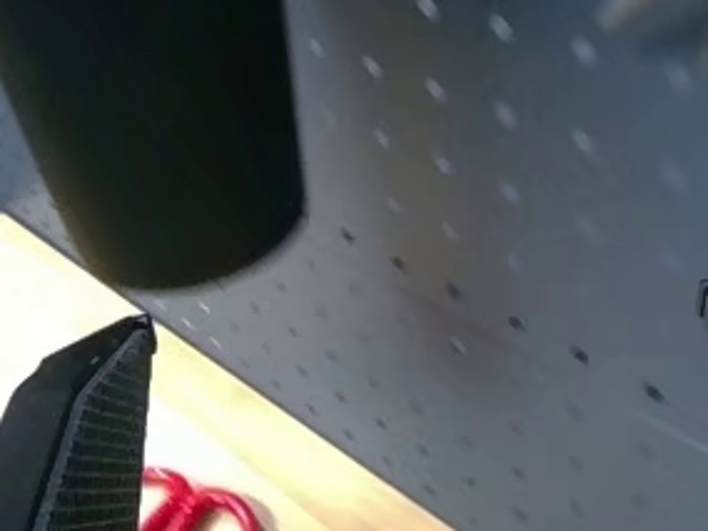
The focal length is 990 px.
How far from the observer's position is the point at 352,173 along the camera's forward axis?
1.000 ft

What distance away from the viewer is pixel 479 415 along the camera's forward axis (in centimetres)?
33.1

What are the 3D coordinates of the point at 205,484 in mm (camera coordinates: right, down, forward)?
(-64, 95, 425)

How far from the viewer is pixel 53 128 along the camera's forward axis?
7.86 inches

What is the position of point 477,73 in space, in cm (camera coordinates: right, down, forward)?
(3.0, -4.7, 24.2)

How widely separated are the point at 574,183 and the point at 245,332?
0.225m

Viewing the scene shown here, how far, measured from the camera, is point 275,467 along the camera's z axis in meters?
0.428

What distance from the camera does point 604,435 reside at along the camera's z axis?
0.945 feet

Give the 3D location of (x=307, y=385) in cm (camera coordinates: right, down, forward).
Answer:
(-2.0, 5.0, 41.5)

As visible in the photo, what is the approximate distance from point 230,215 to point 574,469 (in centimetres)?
15.5

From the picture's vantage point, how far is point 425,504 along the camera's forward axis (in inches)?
15.77

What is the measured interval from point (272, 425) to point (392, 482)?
0.217 ft

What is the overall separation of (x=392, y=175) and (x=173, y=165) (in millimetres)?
102

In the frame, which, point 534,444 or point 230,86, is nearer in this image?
point 230,86

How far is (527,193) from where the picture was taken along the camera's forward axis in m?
0.253

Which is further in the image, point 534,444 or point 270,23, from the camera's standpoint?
point 534,444

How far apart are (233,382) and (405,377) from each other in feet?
0.457

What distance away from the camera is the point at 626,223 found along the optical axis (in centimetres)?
23.3

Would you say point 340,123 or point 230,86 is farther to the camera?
point 340,123

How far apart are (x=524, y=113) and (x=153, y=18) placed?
3.79 inches

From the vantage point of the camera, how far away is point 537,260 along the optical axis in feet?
0.870
